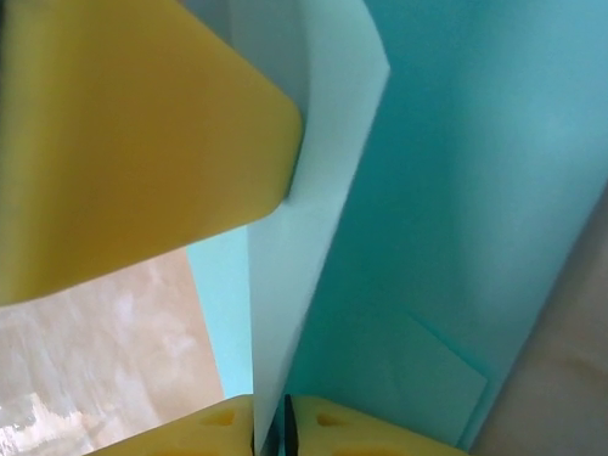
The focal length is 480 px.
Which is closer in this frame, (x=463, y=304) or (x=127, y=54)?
(x=127, y=54)

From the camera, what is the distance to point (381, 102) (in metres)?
0.080

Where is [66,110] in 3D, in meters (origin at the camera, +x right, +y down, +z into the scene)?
(-0.019, -0.010, 0.038)

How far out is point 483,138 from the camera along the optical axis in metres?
0.071

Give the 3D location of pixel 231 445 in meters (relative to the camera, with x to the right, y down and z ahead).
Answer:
(-0.011, 0.032, 0.069)

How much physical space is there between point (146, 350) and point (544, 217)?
0.114 meters

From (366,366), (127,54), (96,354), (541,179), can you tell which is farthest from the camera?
(96,354)

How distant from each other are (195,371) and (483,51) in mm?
99

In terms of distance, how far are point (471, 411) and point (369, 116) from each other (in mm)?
49

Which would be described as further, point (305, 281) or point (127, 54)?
point (305, 281)

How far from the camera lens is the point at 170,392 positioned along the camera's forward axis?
0.133 m

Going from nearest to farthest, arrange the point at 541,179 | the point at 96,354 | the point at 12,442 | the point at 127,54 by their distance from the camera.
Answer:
the point at 127,54
the point at 541,179
the point at 96,354
the point at 12,442

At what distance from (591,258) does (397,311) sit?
0.100 ft

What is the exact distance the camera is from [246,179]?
0.205ft

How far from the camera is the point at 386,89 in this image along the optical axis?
7.9 centimetres

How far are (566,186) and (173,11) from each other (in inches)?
2.08

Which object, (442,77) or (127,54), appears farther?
(442,77)

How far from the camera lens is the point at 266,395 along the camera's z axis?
0.288 feet

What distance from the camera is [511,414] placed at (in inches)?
2.82

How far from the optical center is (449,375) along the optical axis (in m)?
0.077

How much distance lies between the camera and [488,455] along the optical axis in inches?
2.93

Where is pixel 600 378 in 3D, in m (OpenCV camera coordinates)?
(0.038, 0.020, 0.064)

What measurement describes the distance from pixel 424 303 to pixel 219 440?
0.039 metres
